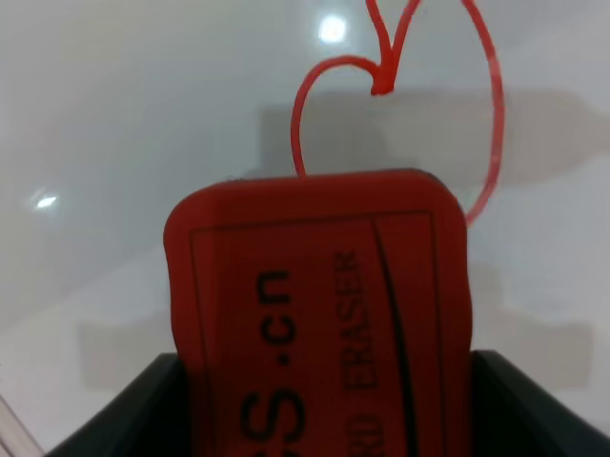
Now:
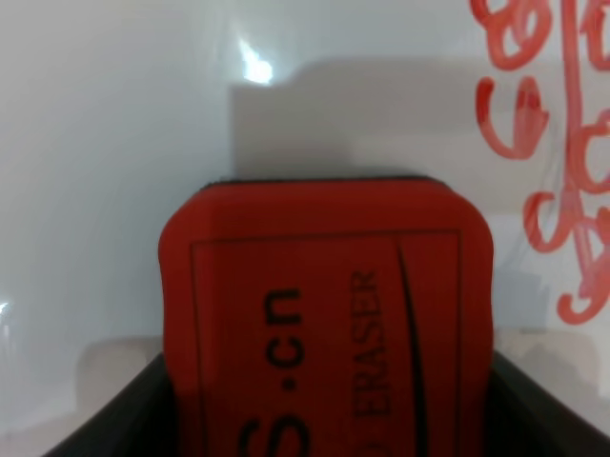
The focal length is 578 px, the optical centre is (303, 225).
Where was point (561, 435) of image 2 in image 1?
on the gripper
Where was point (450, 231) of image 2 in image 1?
moved
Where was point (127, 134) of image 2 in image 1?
out of view
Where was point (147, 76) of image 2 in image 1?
out of view
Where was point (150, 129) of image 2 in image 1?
out of view
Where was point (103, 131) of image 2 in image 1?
out of view
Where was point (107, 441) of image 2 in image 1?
on the gripper
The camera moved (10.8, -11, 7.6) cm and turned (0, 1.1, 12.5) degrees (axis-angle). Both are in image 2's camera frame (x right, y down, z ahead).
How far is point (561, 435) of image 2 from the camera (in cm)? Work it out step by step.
In image 1: it moves with the camera, so can't triangulate
Depth ≈ 7.9 cm
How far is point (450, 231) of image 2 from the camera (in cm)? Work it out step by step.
In image 1: it moved, so can't triangulate
Depth ≈ 9.1 cm
